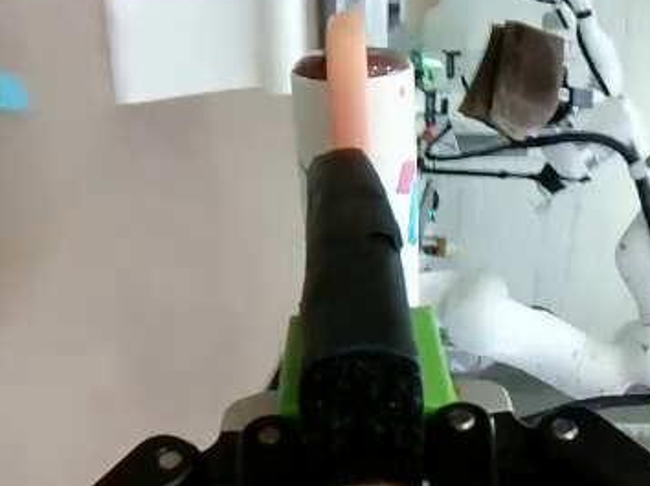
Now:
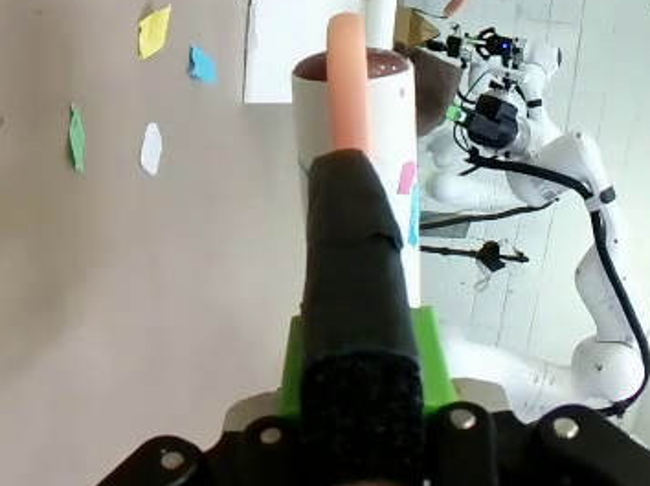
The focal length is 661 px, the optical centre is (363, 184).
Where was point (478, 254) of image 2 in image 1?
[537, 176]
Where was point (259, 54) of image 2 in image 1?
[129, 43]
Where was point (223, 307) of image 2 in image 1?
[133, 337]
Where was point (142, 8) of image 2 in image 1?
out of view
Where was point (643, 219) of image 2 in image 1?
out of view
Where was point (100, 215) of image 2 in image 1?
out of view
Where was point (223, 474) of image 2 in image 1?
on the gripper
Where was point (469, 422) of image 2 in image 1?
on the gripper
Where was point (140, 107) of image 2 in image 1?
out of view
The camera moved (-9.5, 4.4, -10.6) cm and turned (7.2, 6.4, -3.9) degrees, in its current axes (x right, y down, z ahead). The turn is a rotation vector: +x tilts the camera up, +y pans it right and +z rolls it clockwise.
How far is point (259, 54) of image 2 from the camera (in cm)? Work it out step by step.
Same point in image 1: (129, 43)
Lens distortion: too large to triangulate
Estimated depth ≈ 45.2 cm
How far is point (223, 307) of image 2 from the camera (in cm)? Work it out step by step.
Same point in image 1: (133, 337)
Lens distortion: too large to triangulate
Estimated depth ≈ 47.0 cm
